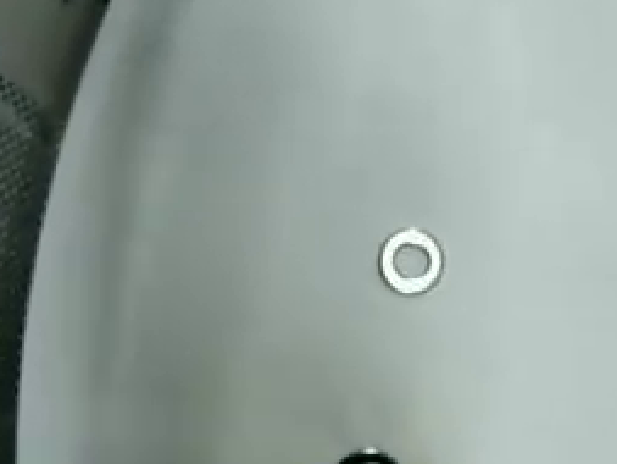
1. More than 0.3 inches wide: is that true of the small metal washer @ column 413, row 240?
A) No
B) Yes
B
